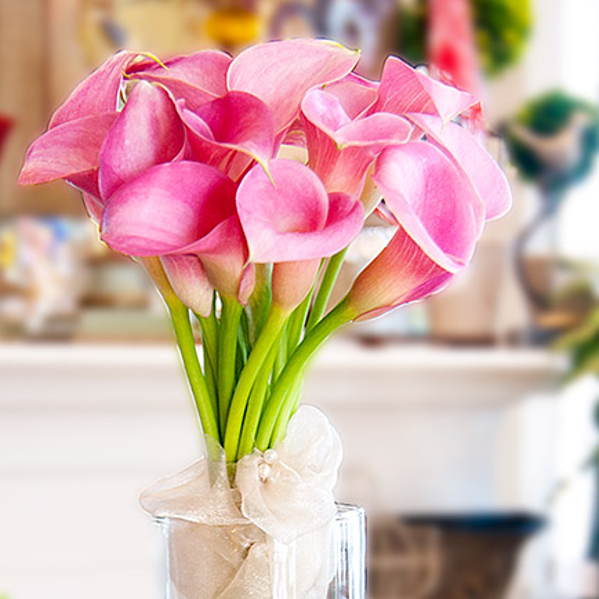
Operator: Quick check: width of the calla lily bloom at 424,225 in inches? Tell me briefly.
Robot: About 2.0 inches.
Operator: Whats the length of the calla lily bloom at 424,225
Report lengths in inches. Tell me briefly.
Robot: Somewhere around 3.5 inches.
